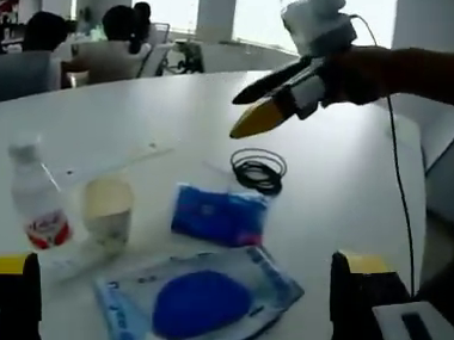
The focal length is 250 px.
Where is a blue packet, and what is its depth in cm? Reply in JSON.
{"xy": [226, 218], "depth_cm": 34.5}
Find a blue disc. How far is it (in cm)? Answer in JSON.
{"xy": [200, 302], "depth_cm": 24.0}
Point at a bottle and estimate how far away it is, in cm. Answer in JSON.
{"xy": [37, 197], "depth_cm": 19.7}
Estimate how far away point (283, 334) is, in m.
0.20
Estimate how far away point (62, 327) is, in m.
0.19
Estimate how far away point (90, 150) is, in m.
0.51
